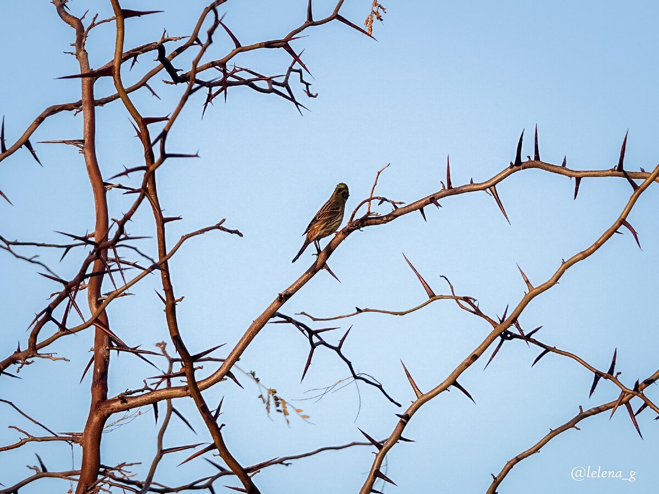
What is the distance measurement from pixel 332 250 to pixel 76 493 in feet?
6.17

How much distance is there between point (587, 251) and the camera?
3572 millimetres

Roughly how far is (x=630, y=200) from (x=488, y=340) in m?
0.87

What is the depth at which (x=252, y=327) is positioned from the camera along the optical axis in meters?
3.98

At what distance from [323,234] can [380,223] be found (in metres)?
5.13

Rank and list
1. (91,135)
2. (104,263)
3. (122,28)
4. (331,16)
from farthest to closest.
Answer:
(91,135) > (331,16) > (104,263) > (122,28)

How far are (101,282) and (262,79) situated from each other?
61.6 inches

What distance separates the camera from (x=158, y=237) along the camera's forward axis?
2.94 meters

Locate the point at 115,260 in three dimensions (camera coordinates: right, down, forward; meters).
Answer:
(-1.10, 0.07, 4.16)

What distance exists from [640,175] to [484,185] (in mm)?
707

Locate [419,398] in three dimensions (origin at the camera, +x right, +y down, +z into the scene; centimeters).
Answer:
(42, 70, 374)

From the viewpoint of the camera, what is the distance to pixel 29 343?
4027 millimetres

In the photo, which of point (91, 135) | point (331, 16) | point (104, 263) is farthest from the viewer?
point (91, 135)

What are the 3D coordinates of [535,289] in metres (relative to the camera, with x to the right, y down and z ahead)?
(0.92, 0.19, 3.63)

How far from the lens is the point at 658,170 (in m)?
3.48

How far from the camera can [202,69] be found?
473cm

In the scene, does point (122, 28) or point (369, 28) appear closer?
point (122, 28)

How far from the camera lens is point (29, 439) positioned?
178 inches

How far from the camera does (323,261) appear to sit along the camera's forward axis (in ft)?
14.8

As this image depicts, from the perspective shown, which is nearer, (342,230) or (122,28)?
(122,28)

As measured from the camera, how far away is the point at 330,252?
14.8 feet

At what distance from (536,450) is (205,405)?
59.9 inches

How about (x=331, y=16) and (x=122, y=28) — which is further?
(x=331, y=16)
